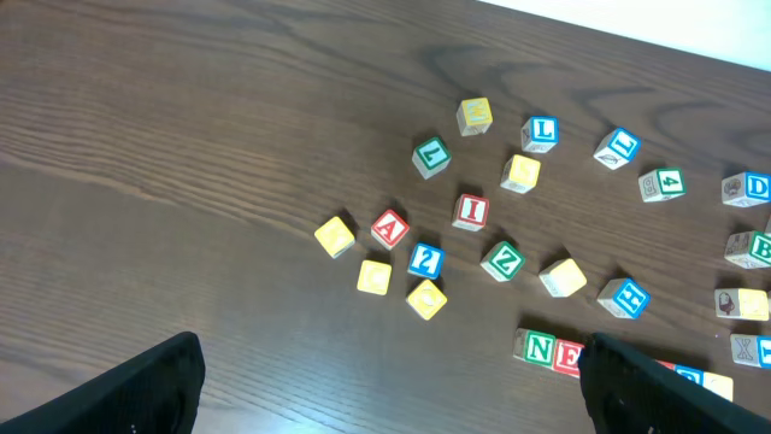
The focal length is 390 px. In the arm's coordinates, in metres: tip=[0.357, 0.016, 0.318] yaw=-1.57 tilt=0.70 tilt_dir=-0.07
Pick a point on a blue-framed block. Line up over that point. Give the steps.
Blue-framed block: at (427, 259)
Going straight down, the gripper lands at: (366, 323)
Gap right in the image ≈ 0.059 m
Gap up in the image ≈ 0.064 m
Image right, in the arm's axes = (cos(yaw), sin(yaw)) = (cos(-1.57), sin(-1.57)) = (0.001, -1.000)
Image up, in the arm's axes = (-sin(yaw), cos(yaw)) = (1.000, 0.001)
Move = gap right × image right + gap up × image up = 0.059 × (0.001, -1.000) + 0.064 × (1.000, 0.001) = (0.064, -0.059) m
New position = tip + move = (0.357, 0.016) + (0.064, -0.059) = (0.421, -0.043) m
Distance to move = √(0.064² + (-0.059)²) = 0.087 m
Lined up before moving (within 0.02 m)? 0.087 ≥ 0.02, so no
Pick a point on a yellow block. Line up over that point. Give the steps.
Yellow block: at (427, 299)
Going straight down, the gripper lands at: (366, 323)
Gap right in the image ≈ 0.059 m
Gap up in the image ≈ 0.025 m
Image right, in the arm's axes = (cos(yaw), sin(yaw)) = (cos(-1.57), sin(-1.57)) = (0.001, -1.000)
Image up, in the arm's axes = (-sin(yaw), cos(yaw)) = (1.000, 0.001)
Move = gap right × image right + gap up × image up = 0.059 × (0.001, -1.000) + 0.025 × (1.000, 0.001) = (0.025, -0.059) m
New position = tip + move = (0.357, 0.016) + (0.025, -0.059) = (0.382, -0.043) m
Distance to move = √(0.025² + (-0.059)²) = 0.064 m
Lined up before moving (within 0.02 m)? 0.064 ≥ 0.02, so no
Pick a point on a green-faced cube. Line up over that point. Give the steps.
Green-faced cube: at (501, 264)
Going straight down, the gripper lands at: (366, 323)
Gap right in the image ≈ 0.136 m
Gap up in the image ≈ 0.061 m
Image right, in the arm's axes = (cos(yaw), sin(yaw)) = (cos(-1.57), sin(-1.57)) = (0.001, -1.000)
Image up, in the arm's axes = (-sin(yaw), cos(yaw)) = (1.000, 0.001)
Move = gap right × image right + gap up × image up = 0.136 × (0.001, -1.000) + 0.061 × (1.000, 0.001) = (0.061, -0.136) m
New position = tip + move = (0.357, 0.016) + (0.061, -0.136) = (0.418, -0.120) m
Distance to move = √(0.061² + (-0.136)²) = 0.149 m
Lined up before moving (within 0.02 m)? 0.149 ≥ 0.02, so no
